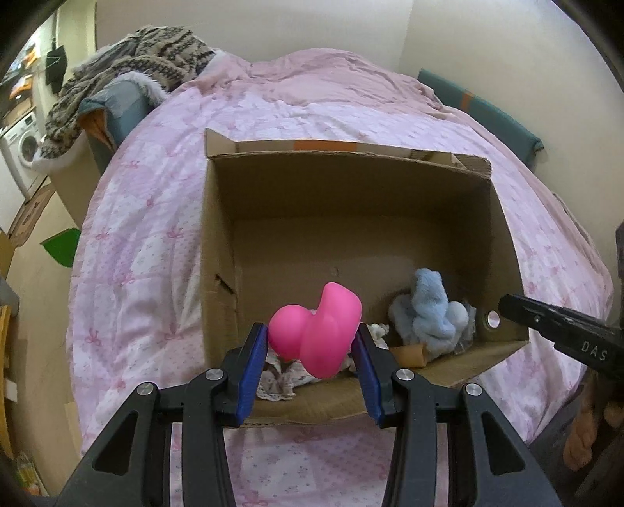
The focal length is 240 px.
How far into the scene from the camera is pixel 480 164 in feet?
0.704

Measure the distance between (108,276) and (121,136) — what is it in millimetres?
287

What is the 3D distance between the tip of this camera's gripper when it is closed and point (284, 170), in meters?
0.122

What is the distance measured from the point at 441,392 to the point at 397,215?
0.242m

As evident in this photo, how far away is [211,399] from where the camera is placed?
2.54 inches

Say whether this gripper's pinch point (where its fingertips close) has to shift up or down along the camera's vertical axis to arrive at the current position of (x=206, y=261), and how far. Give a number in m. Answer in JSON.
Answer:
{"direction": "up", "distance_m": 0.037}

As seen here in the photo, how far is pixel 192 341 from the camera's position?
21.2 centimetres

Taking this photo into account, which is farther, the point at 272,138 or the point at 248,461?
the point at 272,138

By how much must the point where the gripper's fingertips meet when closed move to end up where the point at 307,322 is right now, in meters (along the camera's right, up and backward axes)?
(-0.001, 0.008, 0.021)

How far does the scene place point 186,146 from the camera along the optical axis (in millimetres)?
374

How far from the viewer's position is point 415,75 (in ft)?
3.780

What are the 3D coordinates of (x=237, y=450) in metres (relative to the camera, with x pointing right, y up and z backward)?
(-0.063, -0.162, -0.157)

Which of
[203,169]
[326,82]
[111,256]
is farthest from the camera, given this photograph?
[326,82]

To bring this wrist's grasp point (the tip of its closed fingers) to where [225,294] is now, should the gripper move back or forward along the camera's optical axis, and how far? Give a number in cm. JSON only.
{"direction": "forward", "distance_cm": 5.5}

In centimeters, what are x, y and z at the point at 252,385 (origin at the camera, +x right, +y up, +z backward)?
(-2.2, -4.7, -8.4)

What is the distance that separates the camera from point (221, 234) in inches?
7.27

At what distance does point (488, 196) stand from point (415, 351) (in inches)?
7.33

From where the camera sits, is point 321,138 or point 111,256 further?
point 321,138

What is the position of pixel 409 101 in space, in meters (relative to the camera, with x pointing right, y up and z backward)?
(0.500, 0.820, -0.920)

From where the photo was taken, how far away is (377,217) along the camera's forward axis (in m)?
0.277

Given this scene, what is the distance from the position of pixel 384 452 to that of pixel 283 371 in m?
0.130

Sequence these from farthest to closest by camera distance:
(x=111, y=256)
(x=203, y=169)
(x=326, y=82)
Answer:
1. (x=326, y=82)
2. (x=203, y=169)
3. (x=111, y=256)

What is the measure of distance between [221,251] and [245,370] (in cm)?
11.9

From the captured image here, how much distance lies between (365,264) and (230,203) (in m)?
0.153

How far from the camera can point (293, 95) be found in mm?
761

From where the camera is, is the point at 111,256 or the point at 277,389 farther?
the point at 111,256

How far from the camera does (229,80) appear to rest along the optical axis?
72.7cm
